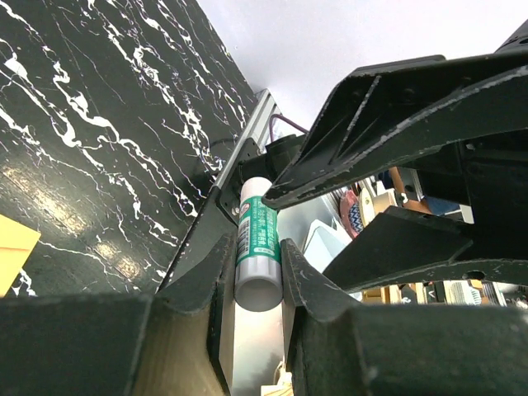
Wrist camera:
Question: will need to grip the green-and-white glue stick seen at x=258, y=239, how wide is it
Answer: 0.7 inches

